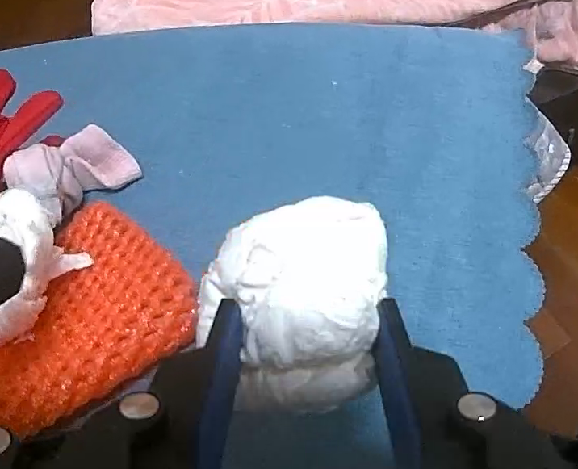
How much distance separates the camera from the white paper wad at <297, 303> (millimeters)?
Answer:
110 mm
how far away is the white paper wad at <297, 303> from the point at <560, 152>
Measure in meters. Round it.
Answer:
0.38 m
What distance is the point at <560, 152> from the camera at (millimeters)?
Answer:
388 mm
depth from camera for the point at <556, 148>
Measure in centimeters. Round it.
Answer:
38 cm
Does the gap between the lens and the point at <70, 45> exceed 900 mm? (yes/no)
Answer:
no
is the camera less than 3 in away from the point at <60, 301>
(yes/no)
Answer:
no
